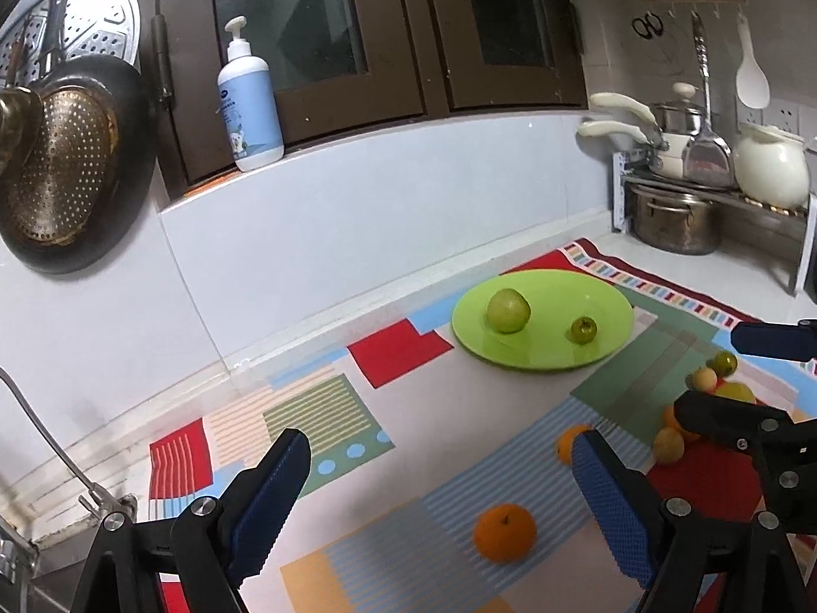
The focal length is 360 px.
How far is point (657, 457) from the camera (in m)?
0.232
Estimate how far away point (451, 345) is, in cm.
42.2
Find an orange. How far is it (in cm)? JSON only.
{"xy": [504, 531], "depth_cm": 19.3}
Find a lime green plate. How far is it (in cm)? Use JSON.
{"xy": [611, 303], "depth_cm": 41.5}
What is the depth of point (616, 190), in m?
0.593
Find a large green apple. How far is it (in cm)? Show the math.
Position in the image: (507, 310)
Edges: (493, 331), (521, 294)
Size in pixels = √((521 − 493)² + (331 − 294)²) = 46 px
Physical size ≈ 5.2 cm
Distance from the camera = focal length × physical size / size in pixels = 360 × 5.2 / 46 = 40.7 cm
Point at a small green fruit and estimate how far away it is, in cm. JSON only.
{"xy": [584, 330], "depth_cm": 36.4}
